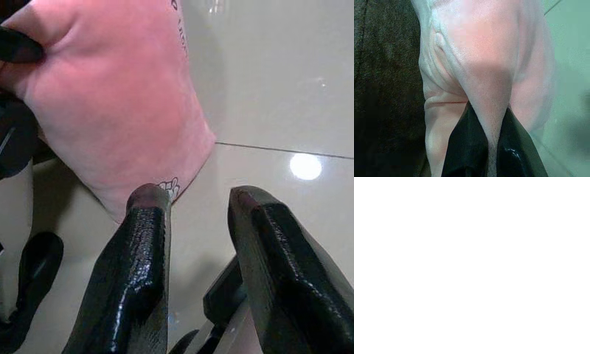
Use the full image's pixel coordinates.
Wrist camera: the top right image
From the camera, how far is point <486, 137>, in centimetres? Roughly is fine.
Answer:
Estimated at 6 centimetres.
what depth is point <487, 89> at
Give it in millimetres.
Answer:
It's about 66 millimetres away.
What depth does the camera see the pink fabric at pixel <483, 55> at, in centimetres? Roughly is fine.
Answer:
7 centimetres.
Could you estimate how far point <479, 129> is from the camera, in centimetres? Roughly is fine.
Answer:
6 centimetres or so.
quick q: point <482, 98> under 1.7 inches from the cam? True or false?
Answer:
false
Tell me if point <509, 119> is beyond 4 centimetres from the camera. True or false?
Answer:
true
